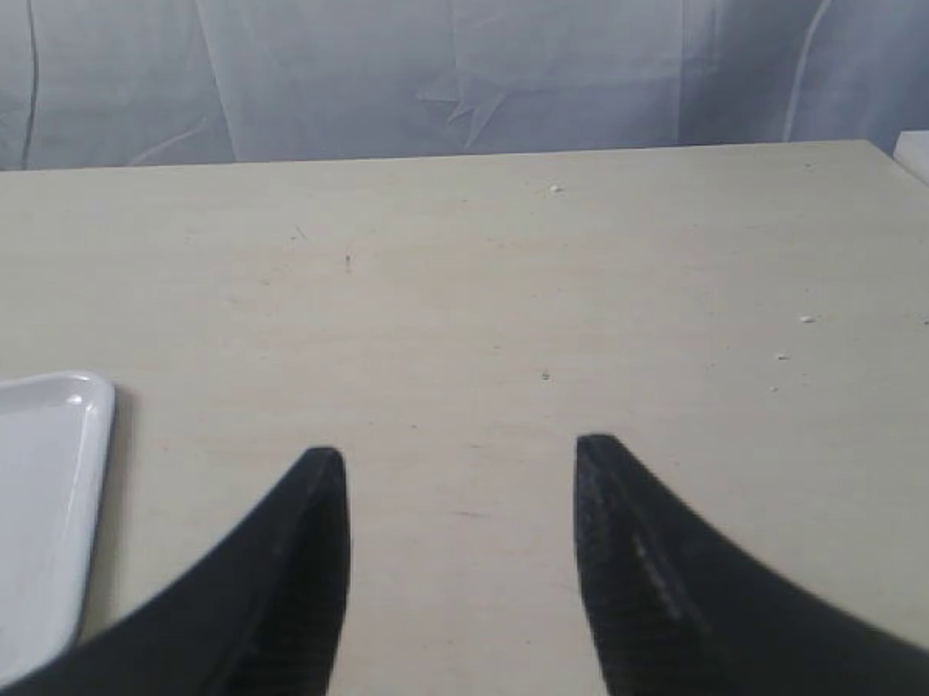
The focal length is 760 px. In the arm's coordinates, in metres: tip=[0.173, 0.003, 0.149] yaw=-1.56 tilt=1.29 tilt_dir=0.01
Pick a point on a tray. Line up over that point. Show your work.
Tray: at (53, 465)
Going straight down, the gripper lands: below the picture
Gap right in the picture ≈ -0.193 m
Gap up in the picture ≈ 0.175 m
Picture right, in the arm's axes = (cos(yaw), sin(yaw)) = (cos(-1.56), sin(-1.56)) = (0.011, -1.000)
Picture up, in the arm's axes = (-sin(yaw), cos(yaw)) = (1.000, 0.011)
Move = gap right × picture right + gap up × picture up = -0.193 × (0.011, -1.000) + 0.175 × (1.000, 0.011) = (0.173, 0.195) m
Target = tip + move = (0.173, 0.003) + (0.173, 0.195) = (0.346, 0.198) m
Length of the move = √(0.173² + 0.195²) = 0.261 m
Lined up before moving (within 0.02 m)? 0.261 ≥ 0.02, so no
